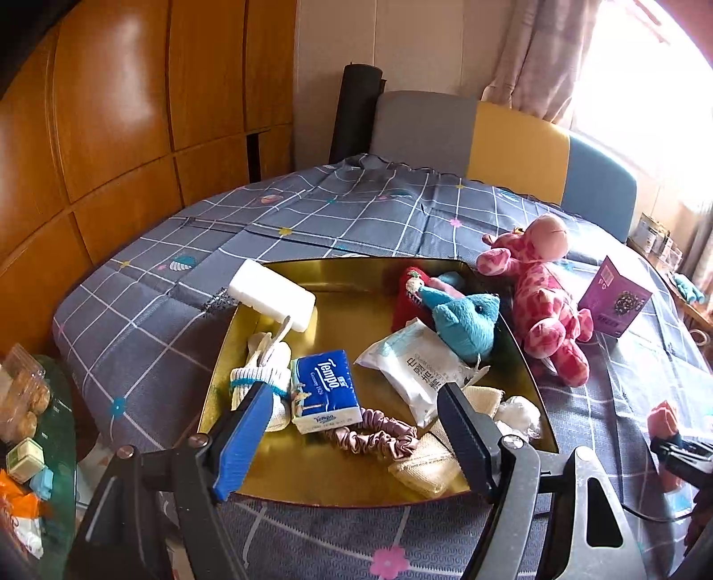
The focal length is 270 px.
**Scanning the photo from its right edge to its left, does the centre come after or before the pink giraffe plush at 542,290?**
After

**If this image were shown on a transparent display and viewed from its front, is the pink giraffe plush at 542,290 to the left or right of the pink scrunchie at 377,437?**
Right

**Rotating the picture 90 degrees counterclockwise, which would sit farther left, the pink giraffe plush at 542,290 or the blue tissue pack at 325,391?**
The pink giraffe plush

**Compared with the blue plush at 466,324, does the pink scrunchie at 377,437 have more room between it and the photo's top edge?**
Yes

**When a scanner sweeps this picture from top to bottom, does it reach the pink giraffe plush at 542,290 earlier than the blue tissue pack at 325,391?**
Yes

